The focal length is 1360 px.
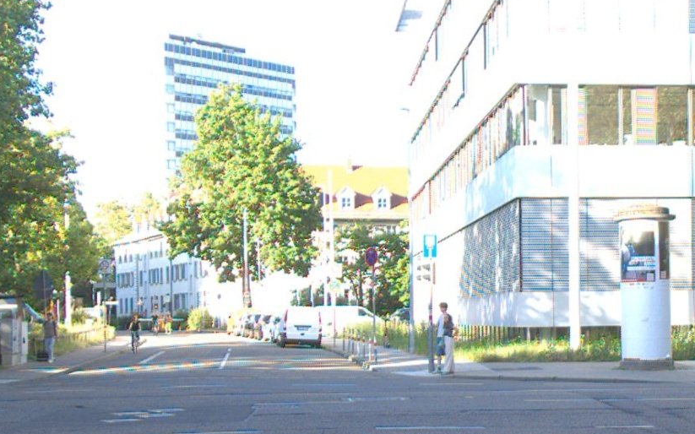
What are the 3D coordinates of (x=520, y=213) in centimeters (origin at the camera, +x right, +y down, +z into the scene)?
(601, -13, 4710)

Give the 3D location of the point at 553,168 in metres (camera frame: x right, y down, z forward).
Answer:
(7.13, -1.61, 46.89)

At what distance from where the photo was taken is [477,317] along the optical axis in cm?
5763

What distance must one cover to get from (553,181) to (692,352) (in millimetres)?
9388

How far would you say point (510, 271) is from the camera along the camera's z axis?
49.3 m

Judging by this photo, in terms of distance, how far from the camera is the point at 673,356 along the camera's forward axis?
129 ft

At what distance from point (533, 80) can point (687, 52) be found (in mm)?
5582

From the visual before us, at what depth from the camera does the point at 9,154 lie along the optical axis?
4356 centimetres

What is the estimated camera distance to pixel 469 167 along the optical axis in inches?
2444

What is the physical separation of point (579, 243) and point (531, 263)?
4163mm

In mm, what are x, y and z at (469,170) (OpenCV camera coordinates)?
(5548, -2028, 61923)

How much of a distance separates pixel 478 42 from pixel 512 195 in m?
12.0

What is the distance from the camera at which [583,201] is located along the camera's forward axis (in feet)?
154

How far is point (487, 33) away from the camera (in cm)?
5554

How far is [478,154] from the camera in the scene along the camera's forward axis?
59.5 meters

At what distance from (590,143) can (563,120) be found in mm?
4906

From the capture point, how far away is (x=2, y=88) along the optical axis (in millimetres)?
35929
